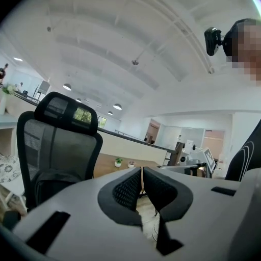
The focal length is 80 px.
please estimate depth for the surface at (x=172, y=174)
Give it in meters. 0.07
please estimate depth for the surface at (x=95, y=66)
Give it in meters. 2.85
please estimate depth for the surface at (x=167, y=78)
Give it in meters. 2.44
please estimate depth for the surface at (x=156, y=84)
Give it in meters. 3.03
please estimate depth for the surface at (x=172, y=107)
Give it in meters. 2.27
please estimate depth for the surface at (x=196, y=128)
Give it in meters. 2.92
